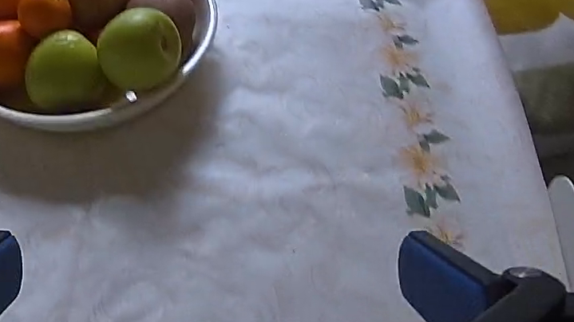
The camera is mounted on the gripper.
**Question:** Could you tell me the width of the large green apple near column 137, row 46 (cm)? Reply in plain English.
**Answer:** That'd be about 5.1 centimeters.

**Question:** Q: distance between the large green apple near column 137, row 46 and the bowl near column 132, row 104 (cm)? Reply in plain English.
**Answer:** 3.5 centimeters or so.

**Question:** Let me know the depth of the large green apple near column 137, row 46. I need it in cm. Reply in plain English.
**Answer:** It's about 35.3 centimeters away.

